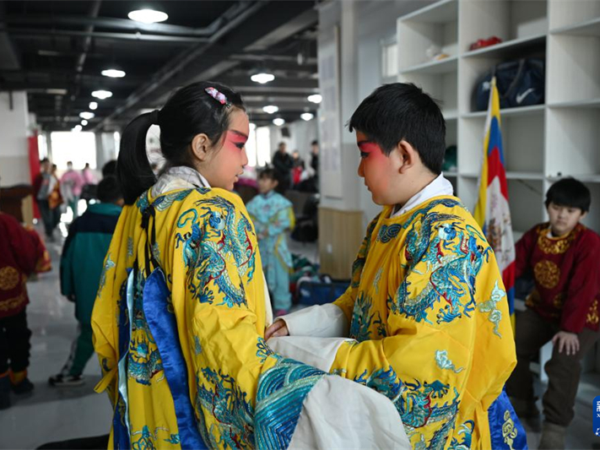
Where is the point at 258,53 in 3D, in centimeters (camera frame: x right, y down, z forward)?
(-66, -272, 888)

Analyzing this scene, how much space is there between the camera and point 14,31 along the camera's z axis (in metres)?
7.01

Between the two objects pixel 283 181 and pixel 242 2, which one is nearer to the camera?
pixel 242 2

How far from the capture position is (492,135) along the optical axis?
2870mm

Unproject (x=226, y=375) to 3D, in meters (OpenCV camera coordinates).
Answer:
(-0.12, 0.25, 0.92)

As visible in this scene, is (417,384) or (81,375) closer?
(417,384)

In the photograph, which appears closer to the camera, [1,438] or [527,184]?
[1,438]

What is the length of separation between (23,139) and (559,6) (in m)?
12.4

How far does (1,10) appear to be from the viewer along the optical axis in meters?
6.75

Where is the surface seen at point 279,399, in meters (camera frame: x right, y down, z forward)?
(-0.03, 0.27, 0.86)

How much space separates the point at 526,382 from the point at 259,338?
2.20 metres

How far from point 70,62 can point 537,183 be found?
1010 centimetres

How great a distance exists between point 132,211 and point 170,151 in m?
0.19

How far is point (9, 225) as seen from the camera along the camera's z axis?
3124mm

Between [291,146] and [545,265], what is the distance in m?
20.0

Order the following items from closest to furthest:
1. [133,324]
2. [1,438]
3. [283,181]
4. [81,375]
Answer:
[133,324], [1,438], [81,375], [283,181]

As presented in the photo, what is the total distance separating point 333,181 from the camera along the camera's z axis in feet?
19.3

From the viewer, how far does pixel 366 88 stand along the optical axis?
17.3ft

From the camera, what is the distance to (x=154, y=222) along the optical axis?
3.68 feet

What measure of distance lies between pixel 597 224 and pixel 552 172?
1.58 feet

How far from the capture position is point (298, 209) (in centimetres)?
966

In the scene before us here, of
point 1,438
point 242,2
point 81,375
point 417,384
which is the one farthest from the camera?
point 242,2

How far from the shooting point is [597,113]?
3019 millimetres
